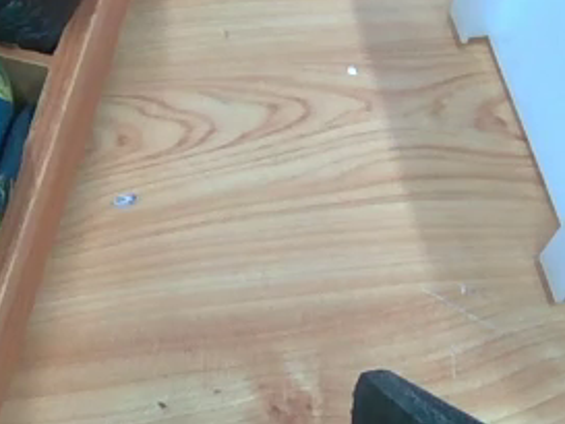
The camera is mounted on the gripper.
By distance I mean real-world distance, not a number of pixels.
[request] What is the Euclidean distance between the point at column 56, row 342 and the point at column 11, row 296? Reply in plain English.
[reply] As the crow flies, the point at column 56, row 342 to the point at column 11, row 296 is 4.2 centimetres.
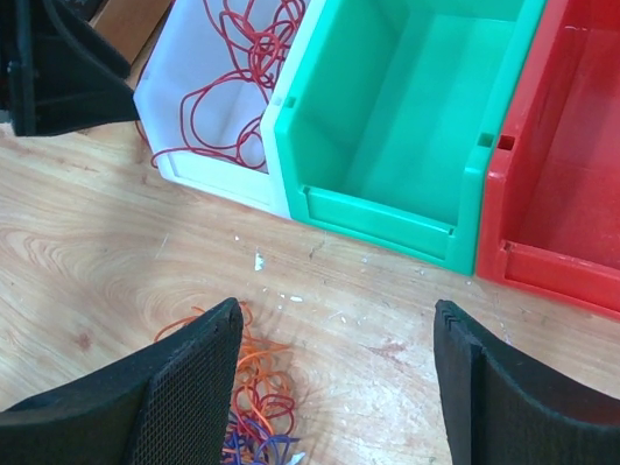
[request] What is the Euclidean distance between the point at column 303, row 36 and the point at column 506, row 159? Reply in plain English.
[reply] As the crow flies, the point at column 303, row 36 to the point at column 506, row 159 is 14.2 centimetres.
